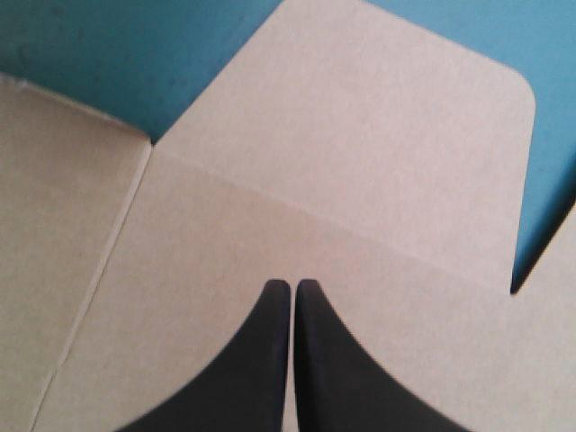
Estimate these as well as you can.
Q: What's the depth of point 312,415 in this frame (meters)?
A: 0.066
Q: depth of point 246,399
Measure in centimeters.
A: 6.7
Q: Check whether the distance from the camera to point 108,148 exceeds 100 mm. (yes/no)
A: Yes.
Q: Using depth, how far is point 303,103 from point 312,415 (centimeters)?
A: 16.2
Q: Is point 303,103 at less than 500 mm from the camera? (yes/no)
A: Yes.
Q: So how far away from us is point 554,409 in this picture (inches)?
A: 9.0
